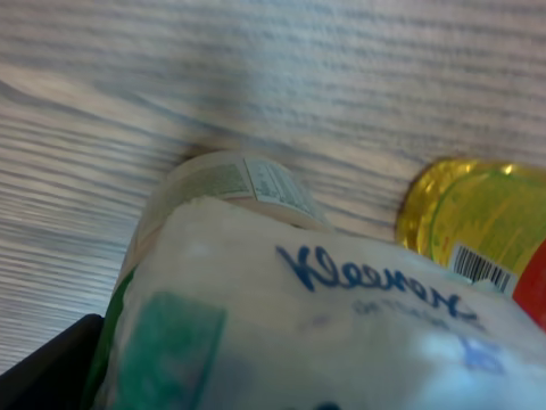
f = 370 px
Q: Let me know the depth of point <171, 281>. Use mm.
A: 60 mm
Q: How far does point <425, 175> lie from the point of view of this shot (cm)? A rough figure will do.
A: 19 cm
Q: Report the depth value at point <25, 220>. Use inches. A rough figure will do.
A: 7 in
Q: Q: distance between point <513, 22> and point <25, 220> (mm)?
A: 244 mm
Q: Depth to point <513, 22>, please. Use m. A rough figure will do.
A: 0.17 m
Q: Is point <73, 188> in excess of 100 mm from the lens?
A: yes
